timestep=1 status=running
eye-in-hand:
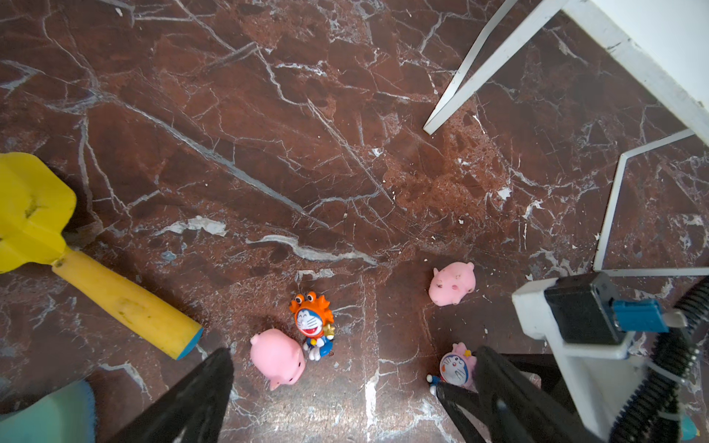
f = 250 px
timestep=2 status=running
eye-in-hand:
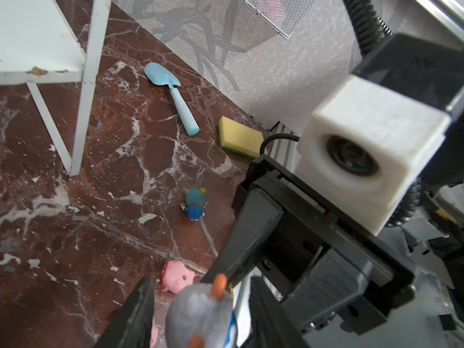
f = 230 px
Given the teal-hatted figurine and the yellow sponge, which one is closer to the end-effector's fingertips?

The teal-hatted figurine

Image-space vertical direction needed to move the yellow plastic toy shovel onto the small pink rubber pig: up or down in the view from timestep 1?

Down

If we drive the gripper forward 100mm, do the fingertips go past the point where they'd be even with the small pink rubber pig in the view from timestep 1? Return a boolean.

True

